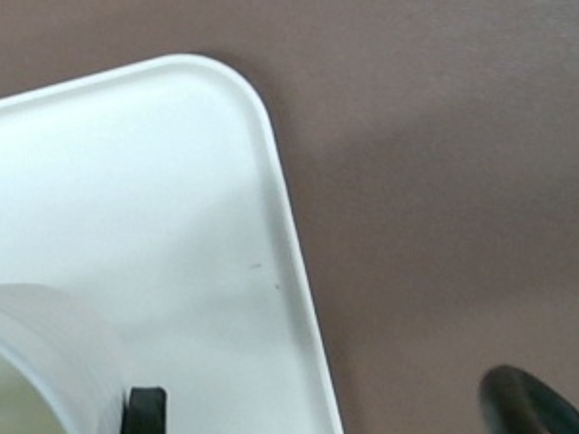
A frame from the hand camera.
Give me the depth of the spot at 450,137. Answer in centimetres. 28.4 centimetres
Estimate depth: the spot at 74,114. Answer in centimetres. 27.7 centimetres
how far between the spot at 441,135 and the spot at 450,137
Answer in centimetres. 0.3 centimetres
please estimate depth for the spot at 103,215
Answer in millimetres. 282 millimetres
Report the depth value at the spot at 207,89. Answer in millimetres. 275 millimetres
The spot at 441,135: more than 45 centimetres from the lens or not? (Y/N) N
